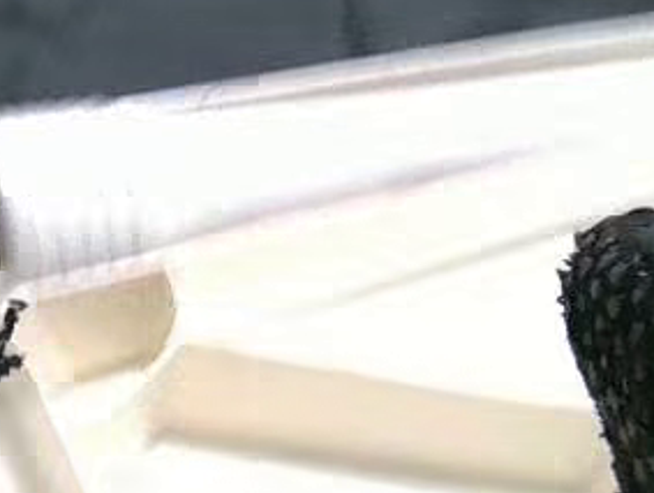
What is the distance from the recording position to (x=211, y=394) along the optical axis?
173mm

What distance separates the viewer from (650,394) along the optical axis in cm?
8.9

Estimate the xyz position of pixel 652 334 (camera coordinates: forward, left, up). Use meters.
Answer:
(0.090, -0.029, -0.008)

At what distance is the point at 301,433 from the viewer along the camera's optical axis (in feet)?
0.591

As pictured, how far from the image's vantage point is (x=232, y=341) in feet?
0.550

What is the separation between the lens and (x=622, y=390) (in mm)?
93

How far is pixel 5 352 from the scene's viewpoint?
0.121 metres

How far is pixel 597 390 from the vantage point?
98mm

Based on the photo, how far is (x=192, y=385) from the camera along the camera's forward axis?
0.171 metres

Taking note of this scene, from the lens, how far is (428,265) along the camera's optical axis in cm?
21.2
